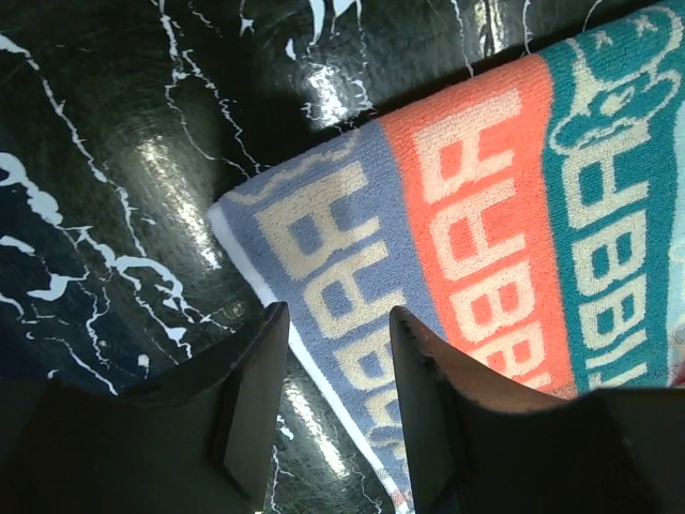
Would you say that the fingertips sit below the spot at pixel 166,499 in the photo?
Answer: No.
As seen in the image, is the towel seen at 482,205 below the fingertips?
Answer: No.
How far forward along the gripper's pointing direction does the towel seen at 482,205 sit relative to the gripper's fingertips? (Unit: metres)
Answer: Close to 0.050 m.
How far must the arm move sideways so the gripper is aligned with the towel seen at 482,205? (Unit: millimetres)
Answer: Just about 60 mm right.
